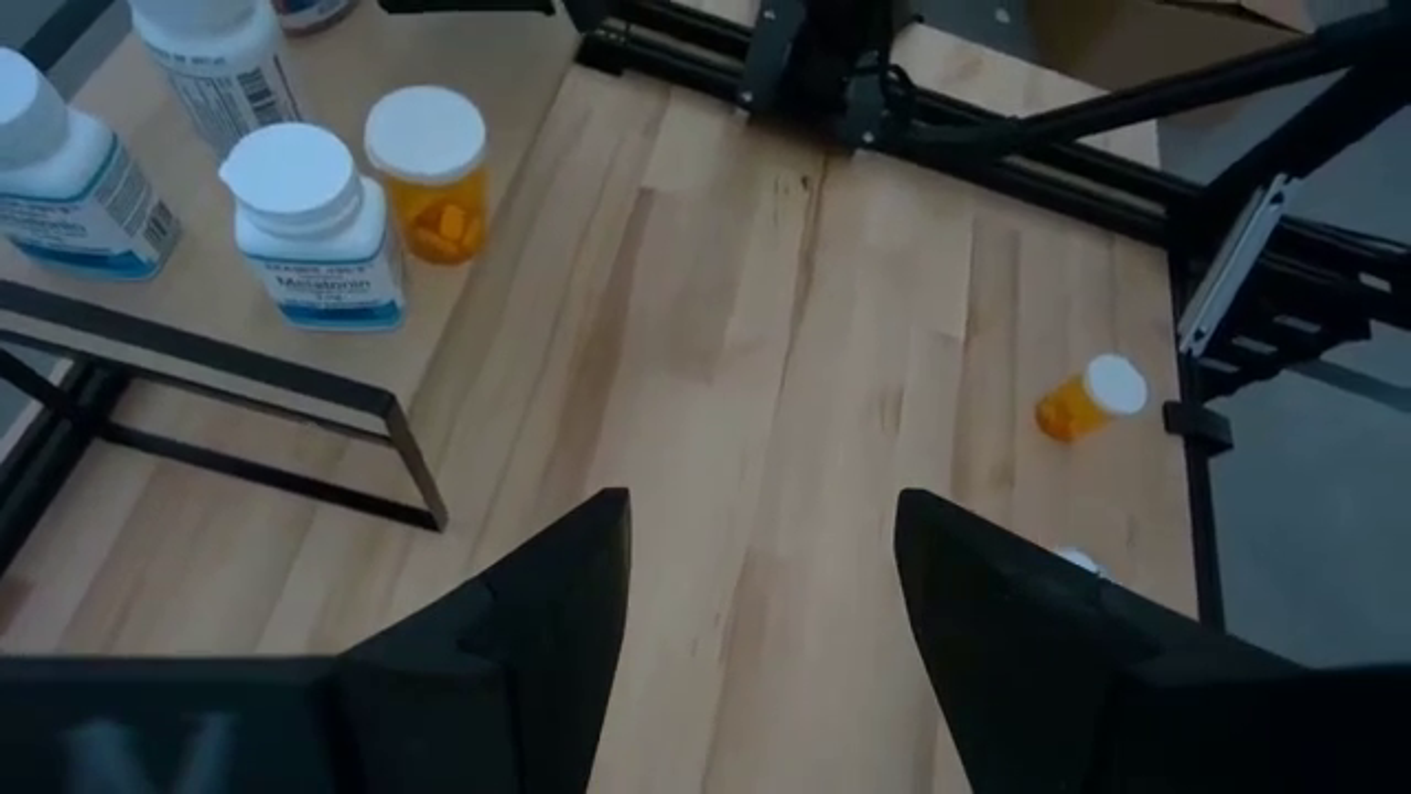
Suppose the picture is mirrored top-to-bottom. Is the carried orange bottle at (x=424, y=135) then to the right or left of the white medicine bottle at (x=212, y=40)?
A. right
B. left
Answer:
A
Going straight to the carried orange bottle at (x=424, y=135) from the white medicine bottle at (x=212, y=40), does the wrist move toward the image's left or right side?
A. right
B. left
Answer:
A
